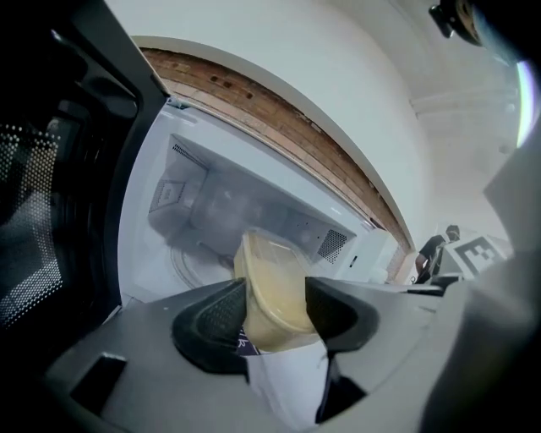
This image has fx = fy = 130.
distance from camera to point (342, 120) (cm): 47.3
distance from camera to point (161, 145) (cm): 8.5
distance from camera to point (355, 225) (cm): 17.9
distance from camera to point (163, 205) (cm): 19.5
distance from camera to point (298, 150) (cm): 58.5
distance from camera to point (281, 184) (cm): 12.8
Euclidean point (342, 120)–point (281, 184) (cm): 63.3
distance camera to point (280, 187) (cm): 12.9
